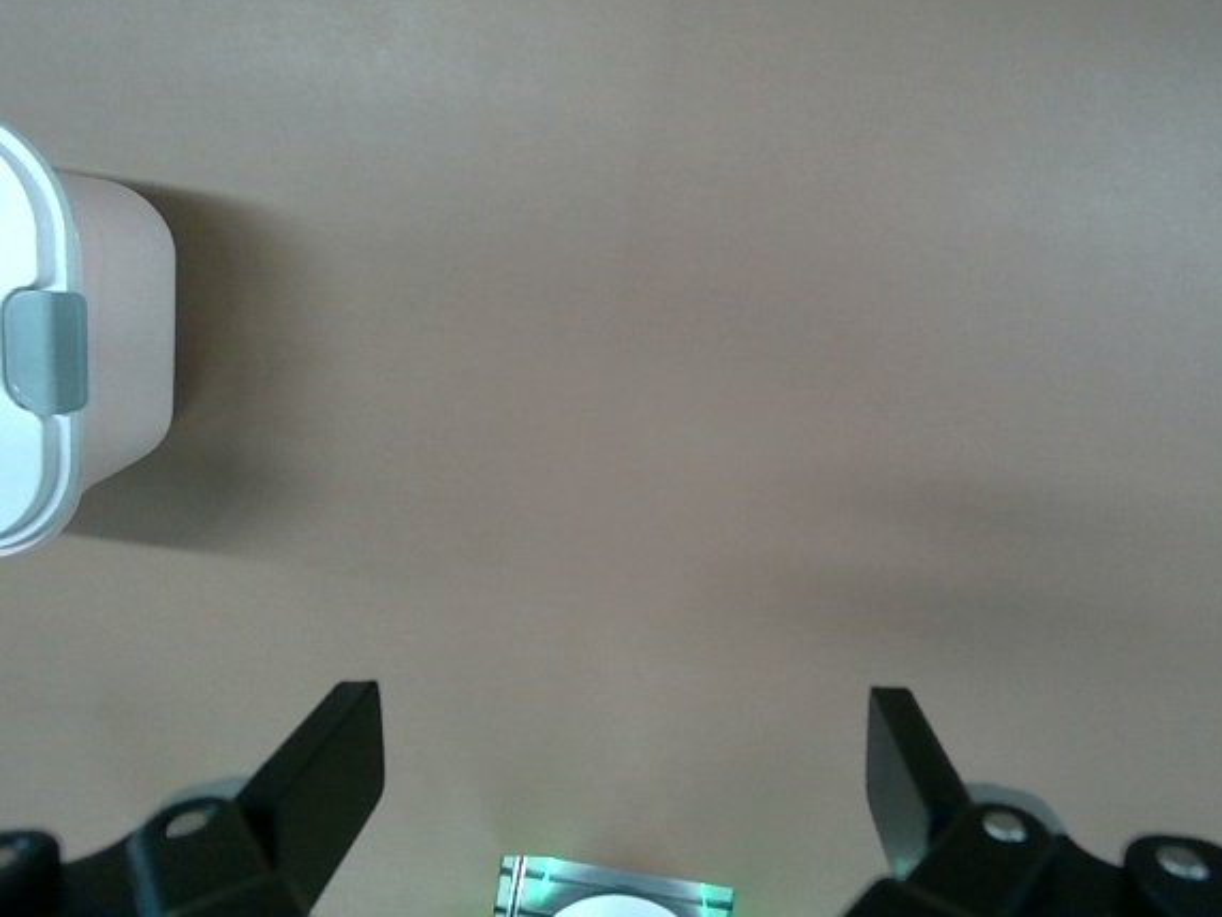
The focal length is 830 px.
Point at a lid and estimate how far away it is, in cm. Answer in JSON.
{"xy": [39, 274], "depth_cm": 42.9}
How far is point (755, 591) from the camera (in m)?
0.626
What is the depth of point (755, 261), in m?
0.575
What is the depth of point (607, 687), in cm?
64.4
